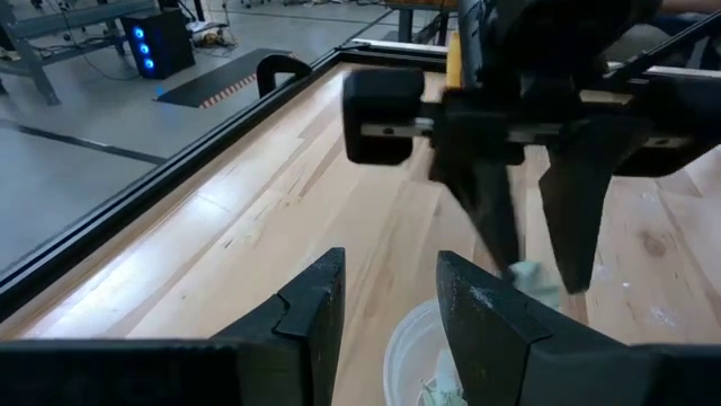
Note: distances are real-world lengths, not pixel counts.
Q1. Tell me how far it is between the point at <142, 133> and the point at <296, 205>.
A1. 2817 millimetres

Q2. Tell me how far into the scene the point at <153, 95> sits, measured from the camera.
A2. 3248 millimetres

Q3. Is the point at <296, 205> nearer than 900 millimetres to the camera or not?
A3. yes

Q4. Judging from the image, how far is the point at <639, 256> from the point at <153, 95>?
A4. 3761 millimetres

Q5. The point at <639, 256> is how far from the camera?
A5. 330 millimetres

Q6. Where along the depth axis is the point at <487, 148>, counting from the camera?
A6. 193 millimetres

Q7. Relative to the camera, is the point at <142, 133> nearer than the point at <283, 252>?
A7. no

